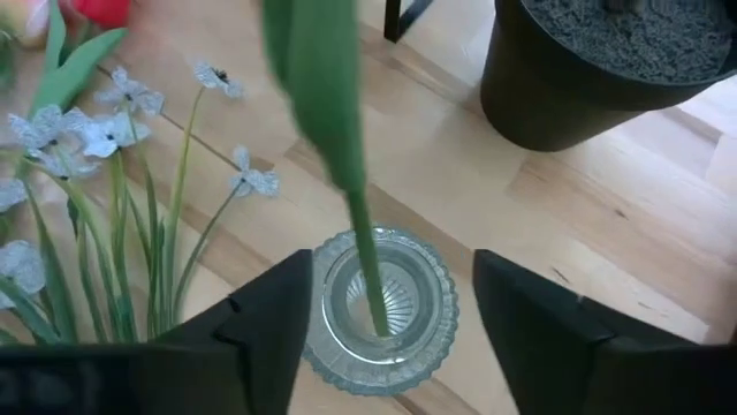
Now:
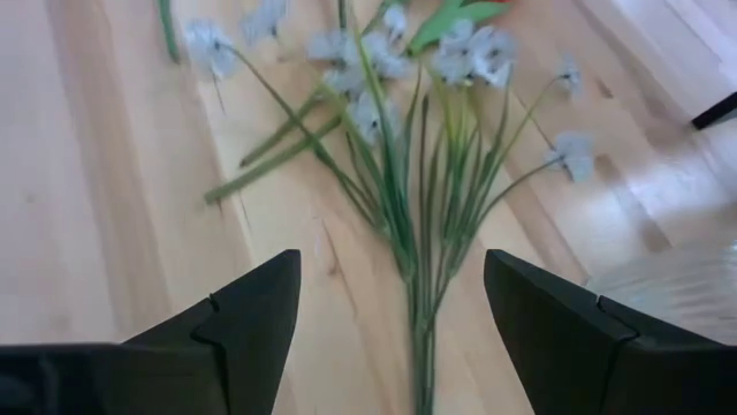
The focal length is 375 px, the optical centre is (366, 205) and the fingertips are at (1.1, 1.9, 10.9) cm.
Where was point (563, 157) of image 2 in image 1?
[244, 179]
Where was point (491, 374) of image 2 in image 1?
out of view
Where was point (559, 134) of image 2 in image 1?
[236, 148]
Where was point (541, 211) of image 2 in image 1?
[244, 250]
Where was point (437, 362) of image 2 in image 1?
out of view
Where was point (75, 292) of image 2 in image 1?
out of view
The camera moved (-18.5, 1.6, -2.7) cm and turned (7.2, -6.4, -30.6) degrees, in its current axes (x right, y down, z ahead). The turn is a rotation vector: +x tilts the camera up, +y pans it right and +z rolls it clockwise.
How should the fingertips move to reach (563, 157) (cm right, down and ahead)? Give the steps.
In image 1: (244, 179)
Lens distortion: small
Corrected for the turn = (244, 179) rotated by (-7.2, 6.4, 30.6) degrees = (305, 178)
Shift in x = 305 - 563 = -258 px
Pixels from centre = 305 - 366 = -61 px
Depth = (focal length · move right - pixels from centre · move ahead) / shift = (375 · (-18.5) - (-61) · (-2.7)) / (-258) = (-6937.5 - 164.7) / (-258) = -7102.2 / (-258) = 27.5 cm
Right of the camera ≈ 14.6 cm
Down from the camera ≈ -3.5 cm
From the fingertips = (right, down, depth) - fingertips = (14.6, -3.5, 27.5) - (1.1, 1.9, 10.9) = (13.5, -5.4, 16.6) cm
Between the fingers? no
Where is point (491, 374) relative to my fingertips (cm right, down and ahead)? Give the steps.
In image 1: out of view, so can't triangulate
Depth ≈ 22.1 cm
Right of the camera = (x - centre x) · depth / focal length = (491 - 366) · 22.1 / 375 = 7.4 cm
Down from the camera = (y - centre y) · depth / focal length = (374 - 205) · 22.1 / 375 = 10.0 cm
From the fingertips = (right, down, depth) - fingertips = (7.4, 10.0, 22.1) - (1.1, 1.9, 10.9) = (6.3, 8.1, 11.2) cm
Between the fingers? no
